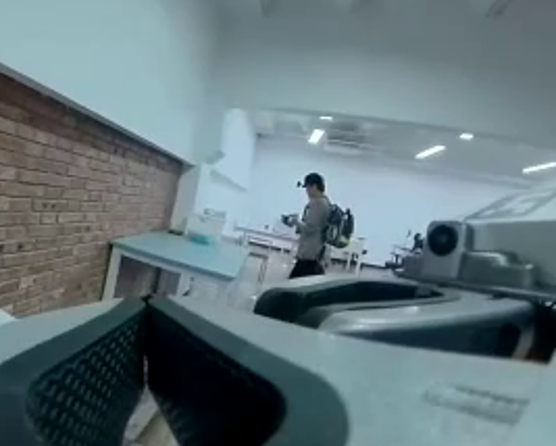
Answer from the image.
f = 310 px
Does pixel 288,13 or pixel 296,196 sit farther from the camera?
pixel 296,196
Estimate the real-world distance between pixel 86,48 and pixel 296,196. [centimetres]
473 cm
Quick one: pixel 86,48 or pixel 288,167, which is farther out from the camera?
pixel 288,167
